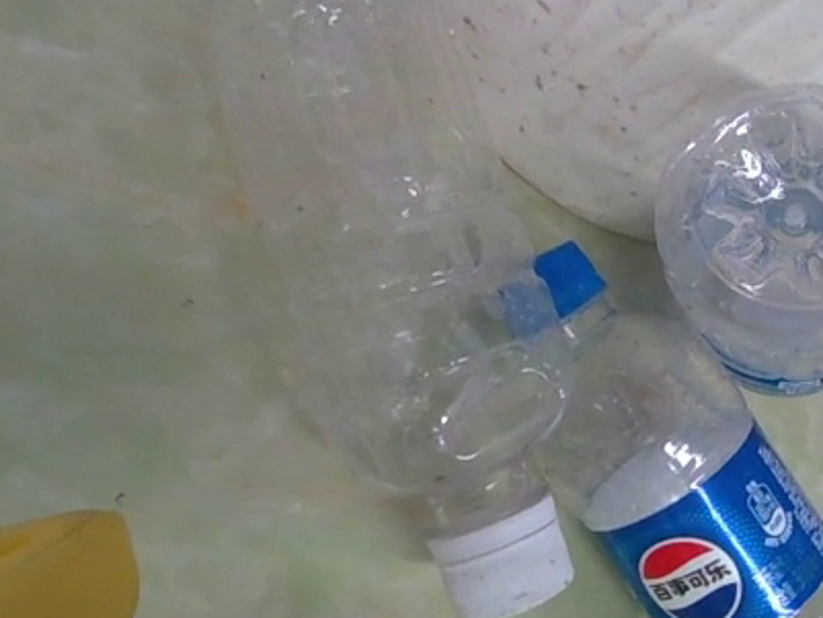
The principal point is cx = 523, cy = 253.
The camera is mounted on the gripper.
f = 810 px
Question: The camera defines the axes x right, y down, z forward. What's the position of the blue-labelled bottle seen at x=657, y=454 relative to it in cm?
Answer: (3.5, 5.2, 20.7)

